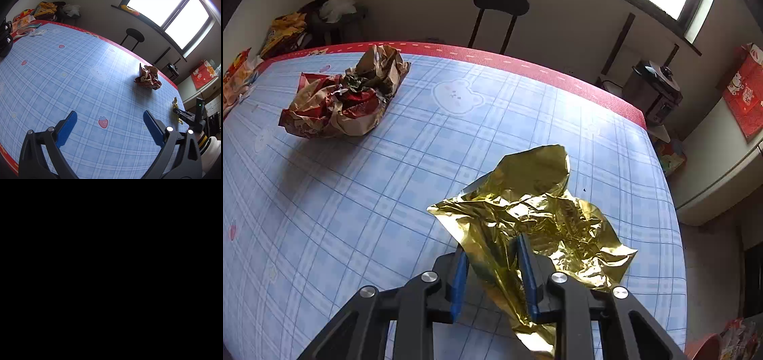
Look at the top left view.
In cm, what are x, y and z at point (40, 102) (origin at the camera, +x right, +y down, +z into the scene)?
(-16.6, 3.3, 14.7)

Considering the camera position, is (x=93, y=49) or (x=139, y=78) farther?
(x=93, y=49)

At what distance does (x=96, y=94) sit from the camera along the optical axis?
223mm

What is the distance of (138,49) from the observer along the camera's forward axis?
117.2 cm

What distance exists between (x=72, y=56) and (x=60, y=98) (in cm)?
15.3

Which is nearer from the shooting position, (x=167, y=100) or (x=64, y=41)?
(x=64, y=41)

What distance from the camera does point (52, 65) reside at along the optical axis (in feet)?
0.68

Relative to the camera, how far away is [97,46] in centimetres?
34.6

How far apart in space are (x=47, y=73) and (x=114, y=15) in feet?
3.55

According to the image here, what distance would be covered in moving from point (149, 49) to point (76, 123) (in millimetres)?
1356

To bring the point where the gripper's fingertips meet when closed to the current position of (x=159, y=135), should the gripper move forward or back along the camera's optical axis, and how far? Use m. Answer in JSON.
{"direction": "back", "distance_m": 0.066}

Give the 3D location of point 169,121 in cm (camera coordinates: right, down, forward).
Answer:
(26.0, 14.5, 29.0)

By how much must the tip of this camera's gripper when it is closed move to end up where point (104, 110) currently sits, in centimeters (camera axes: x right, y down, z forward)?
(-1.5, 2.1, 7.8)

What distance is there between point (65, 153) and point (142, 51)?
1408 millimetres

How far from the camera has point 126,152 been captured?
169mm

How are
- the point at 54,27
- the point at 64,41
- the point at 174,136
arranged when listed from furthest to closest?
1. the point at 54,27
2. the point at 64,41
3. the point at 174,136

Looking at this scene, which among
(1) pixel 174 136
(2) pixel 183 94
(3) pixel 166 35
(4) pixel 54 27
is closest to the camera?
(1) pixel 174 136

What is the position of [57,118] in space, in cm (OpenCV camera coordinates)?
(-11.6, 6.6, 15.1)

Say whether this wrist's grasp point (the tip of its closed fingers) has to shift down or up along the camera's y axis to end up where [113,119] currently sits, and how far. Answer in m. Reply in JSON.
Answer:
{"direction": "down", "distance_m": 0.043}

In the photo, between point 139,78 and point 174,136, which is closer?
point 174,136

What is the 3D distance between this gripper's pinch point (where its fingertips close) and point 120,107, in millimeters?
107

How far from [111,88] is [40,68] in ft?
0.77

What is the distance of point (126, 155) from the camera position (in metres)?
0.16

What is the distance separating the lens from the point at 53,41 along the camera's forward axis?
0.846 ft

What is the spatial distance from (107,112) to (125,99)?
74 millimetres

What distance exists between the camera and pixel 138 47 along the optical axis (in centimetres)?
113.9

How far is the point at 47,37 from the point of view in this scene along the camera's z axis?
25.5cm
